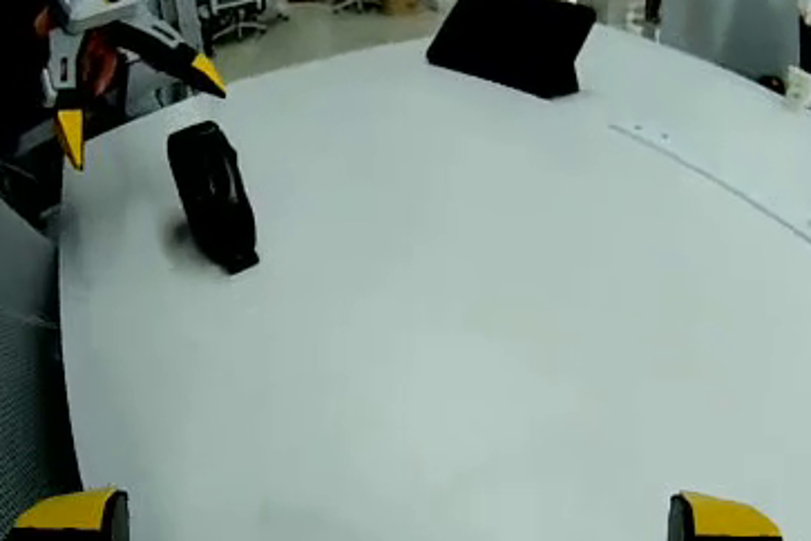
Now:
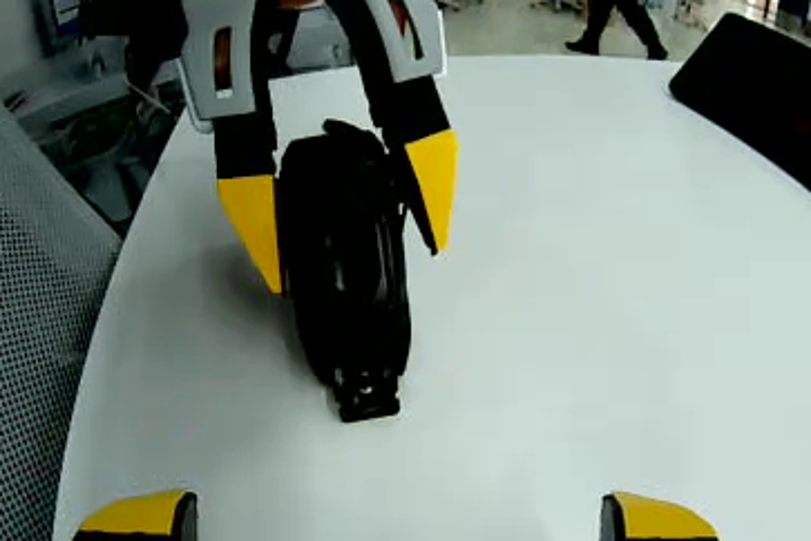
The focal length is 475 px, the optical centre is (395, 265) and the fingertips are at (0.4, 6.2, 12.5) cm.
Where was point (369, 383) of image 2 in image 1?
[239, 253]
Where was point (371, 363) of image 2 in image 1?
[237, 244]
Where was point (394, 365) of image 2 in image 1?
[249, 238]
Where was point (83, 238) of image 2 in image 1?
[26, 242]
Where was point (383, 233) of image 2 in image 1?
[228, 162]
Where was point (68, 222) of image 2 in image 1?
[13, 233]
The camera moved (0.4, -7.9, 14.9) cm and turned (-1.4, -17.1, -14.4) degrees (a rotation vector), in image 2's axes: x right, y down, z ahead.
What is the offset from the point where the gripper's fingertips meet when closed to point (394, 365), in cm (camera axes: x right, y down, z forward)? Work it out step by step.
Match in image 1: (249, 238)
Lens distortion: small
With the camera's turn undone = (249, 238) rotated by (1.4, 17.1, 14.4) degrees = (406, 211)
Shift in y = 211 - 365 = -154 px
Pixels from centre = 211 - 265 = -54 px
Depth = (focal length * move down - pixels from centre * move ahead) / shift = (475 * (-7.9) - (-54) * 14.9) / (-154) = (-3752.5 - (-804.6)) / (-154) = -2947.9 / (-154) = 19.1 cm
Right of the camera = (x - centre x) * depth / focal length = (394 - 395) * 19.1 / 475 = 0.0 cm
Down from the camera = (y - centre y) * depth / focal length = (365 - 265) * 19.1 / 475 = 4.0 cm
From the fingertips = (right, down, depth) - fingertips = (0.0, 4.0, 19.1) - (0.4, 6.2, 12.5) = (-0.4, -2.2, 6.6) cm
Would the fingertips close on that exact spot? no
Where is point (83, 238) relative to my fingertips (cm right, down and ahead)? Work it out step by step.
Match in image 1: (26, 242)
Lens distortion: too large to triangulate
Depth: about 26.6 cm
Right of the camera: about -20.7 cm
Down from the camera: about -1.8 cm
From the fingertips = (right, down, depth) - fingertips = (-20.7, -1.8, 26.6) - (0.4, 6.2, 12.5) = (-21.1, -8.0, 14.1) cm
Would the fingertips close on that exact spot? no
